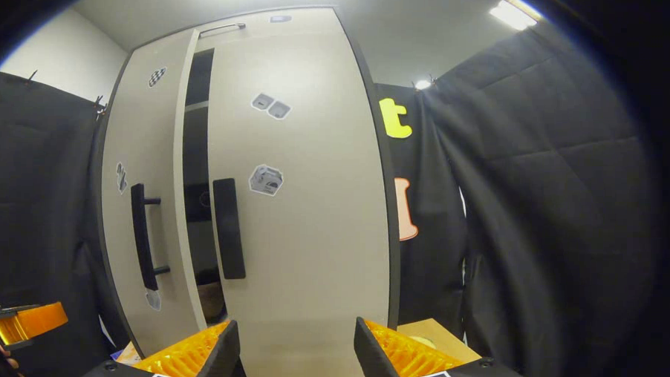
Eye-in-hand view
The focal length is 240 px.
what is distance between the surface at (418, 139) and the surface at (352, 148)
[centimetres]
88.5
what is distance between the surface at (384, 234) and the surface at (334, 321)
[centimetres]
16.5
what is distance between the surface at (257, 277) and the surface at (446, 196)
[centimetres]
92.6
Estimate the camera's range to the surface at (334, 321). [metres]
0.301
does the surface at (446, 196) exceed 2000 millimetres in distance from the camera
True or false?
false
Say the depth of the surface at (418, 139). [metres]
1.099
